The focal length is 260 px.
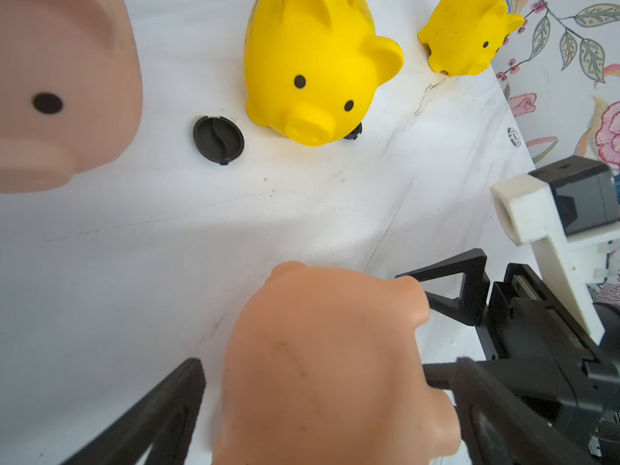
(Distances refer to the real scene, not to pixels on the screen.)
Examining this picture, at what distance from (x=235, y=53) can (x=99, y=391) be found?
245mm

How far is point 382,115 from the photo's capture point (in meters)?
0.309

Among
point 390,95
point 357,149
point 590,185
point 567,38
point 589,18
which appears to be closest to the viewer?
point 590,185

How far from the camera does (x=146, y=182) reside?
17.5 centimetres

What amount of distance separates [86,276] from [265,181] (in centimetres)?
12.2

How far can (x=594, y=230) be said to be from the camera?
11.4cm

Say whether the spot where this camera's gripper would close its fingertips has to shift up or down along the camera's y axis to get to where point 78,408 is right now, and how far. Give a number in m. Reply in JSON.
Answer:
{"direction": "down", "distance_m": 0.031}

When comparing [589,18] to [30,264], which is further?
[589,18]

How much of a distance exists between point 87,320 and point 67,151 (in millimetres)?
83

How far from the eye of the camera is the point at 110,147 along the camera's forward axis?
12.8 cm

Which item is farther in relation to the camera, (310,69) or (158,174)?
(158,174)

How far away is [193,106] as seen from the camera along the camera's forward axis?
20.3cm

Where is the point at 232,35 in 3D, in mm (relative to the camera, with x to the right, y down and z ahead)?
(-68, -166, 236)

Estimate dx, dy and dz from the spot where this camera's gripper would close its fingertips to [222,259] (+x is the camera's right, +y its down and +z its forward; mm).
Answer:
(-66, -32, 88)

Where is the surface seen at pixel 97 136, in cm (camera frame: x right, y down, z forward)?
(-8.9, -3.8, 11.7)

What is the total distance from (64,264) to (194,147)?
0.323 feet

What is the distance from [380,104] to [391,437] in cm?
31.8

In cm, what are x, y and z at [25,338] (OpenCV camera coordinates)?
(-13.4, 4.7, 13.5)

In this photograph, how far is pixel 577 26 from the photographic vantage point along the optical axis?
468 millimetres

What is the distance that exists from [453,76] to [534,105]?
0.279 metres

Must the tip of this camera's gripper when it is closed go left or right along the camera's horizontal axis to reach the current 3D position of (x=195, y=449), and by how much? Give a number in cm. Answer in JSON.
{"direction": "left", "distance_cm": 7.0}

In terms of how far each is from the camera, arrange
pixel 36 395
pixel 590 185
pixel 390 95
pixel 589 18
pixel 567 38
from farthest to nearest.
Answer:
1. pixel 567 38
2. pixel 589 18
3. pixel 390 95
4. pixel 36 395
5. pixel 590 185

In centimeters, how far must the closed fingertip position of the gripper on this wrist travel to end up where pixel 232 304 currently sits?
10.2

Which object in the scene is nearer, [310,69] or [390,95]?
[310,69]

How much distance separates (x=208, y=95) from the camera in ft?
0.690

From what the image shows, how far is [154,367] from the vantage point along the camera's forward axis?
0.154 meters

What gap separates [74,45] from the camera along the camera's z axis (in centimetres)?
9.5
